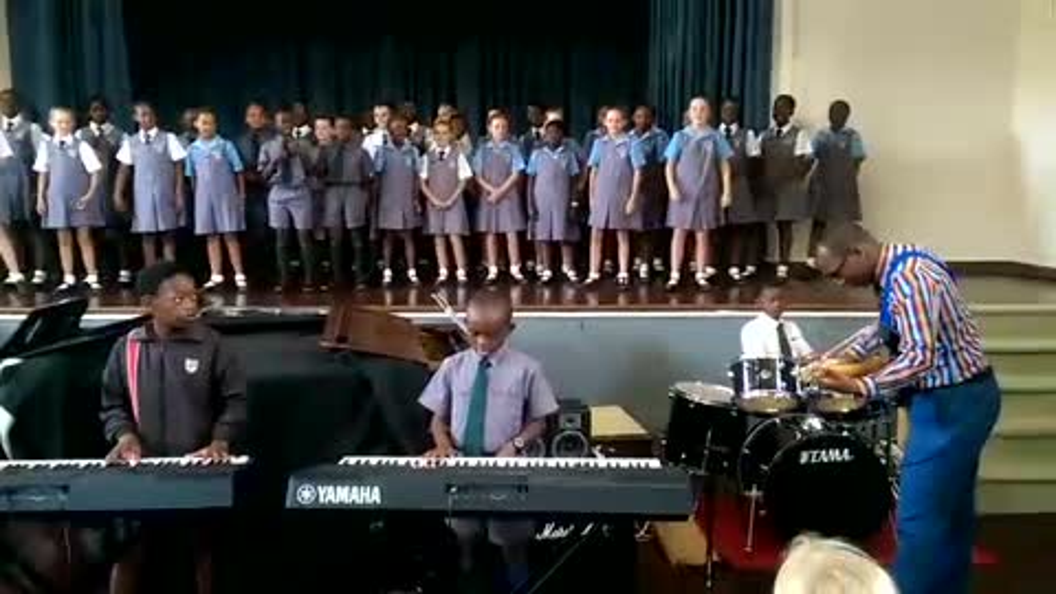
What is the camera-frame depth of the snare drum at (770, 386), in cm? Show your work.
Opposite edges: (732, 384), (801, 384)
Actual span across the line of sight ≈ 30.2 cm
Span in pixels = 801 - 732 = 69 px
Focal length ≈ 1110 px
Distance = focal length × actual span / span in pixels = 1110 × 30.2 / 69 = 485.8 cm
